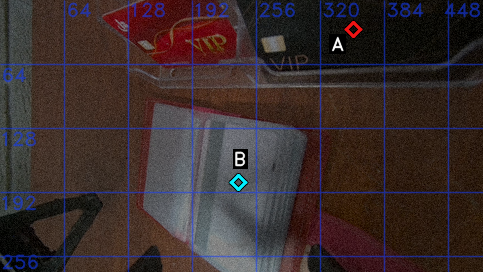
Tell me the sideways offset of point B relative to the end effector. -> right: 0.4 cm
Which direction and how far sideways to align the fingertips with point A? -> right: 5.0 cm
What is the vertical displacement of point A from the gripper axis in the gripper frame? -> up: 9.4 cm
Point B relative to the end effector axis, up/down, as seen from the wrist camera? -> up: 1.8 cm
